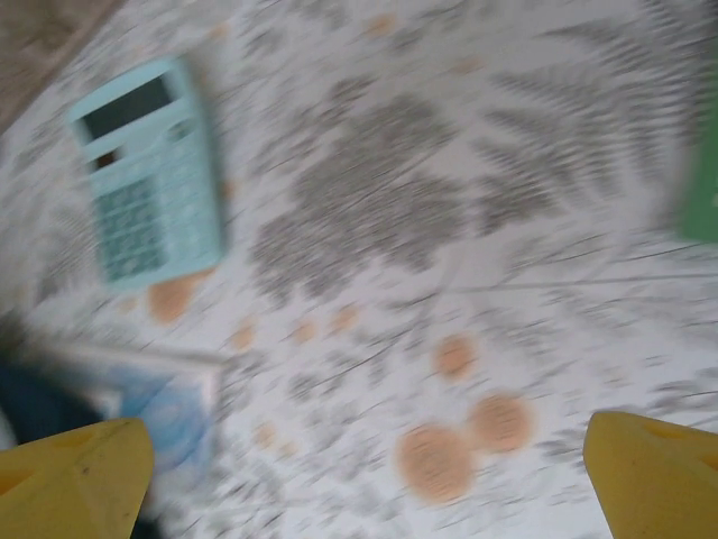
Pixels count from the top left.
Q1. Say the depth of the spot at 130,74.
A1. 310mm.

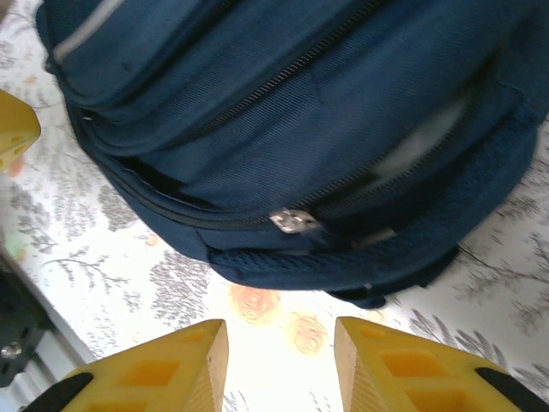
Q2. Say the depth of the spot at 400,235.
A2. 138mm.

